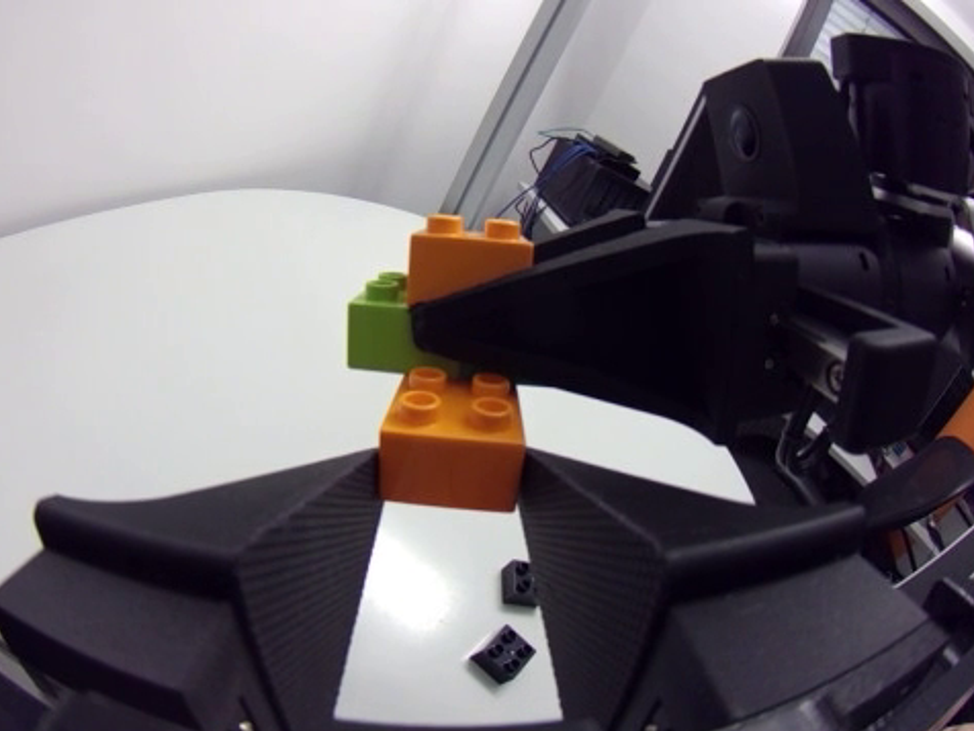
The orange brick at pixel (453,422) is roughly 29 mm across.
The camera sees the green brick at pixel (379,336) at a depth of 120 mm.
